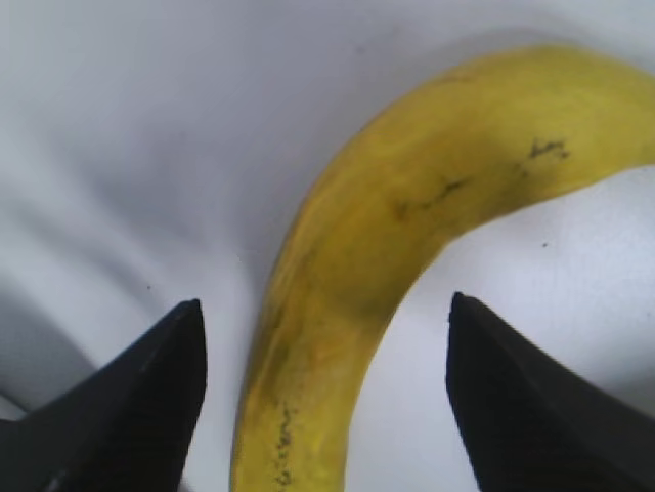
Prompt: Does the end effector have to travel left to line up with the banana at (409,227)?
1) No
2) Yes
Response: 1)

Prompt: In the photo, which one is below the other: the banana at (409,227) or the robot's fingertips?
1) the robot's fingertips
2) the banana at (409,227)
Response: 1)

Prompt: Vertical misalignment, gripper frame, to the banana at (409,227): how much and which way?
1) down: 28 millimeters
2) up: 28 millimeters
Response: 2)

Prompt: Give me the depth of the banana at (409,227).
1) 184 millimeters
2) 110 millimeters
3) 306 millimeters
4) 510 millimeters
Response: 2)

